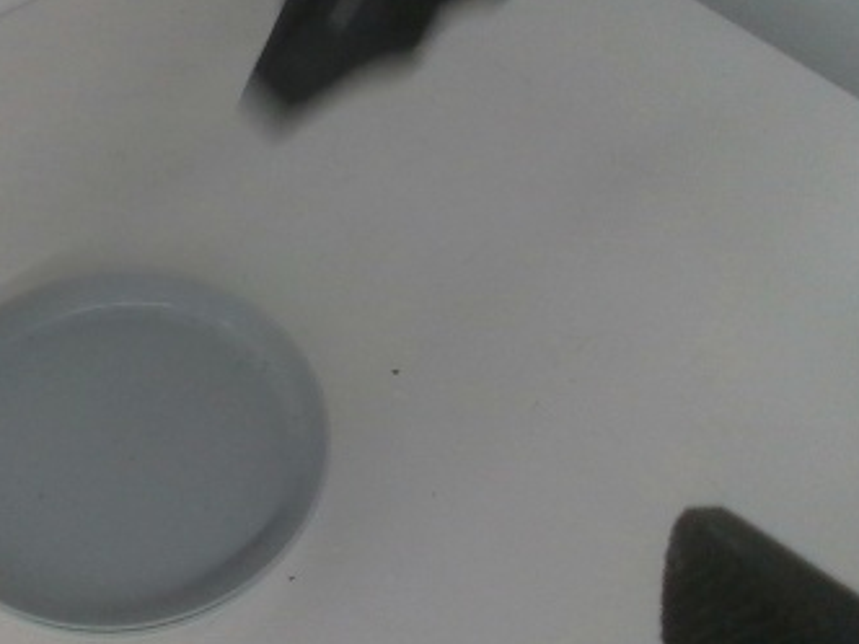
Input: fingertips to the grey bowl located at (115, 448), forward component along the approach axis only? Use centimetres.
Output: 38.3
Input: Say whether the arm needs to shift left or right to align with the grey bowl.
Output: left
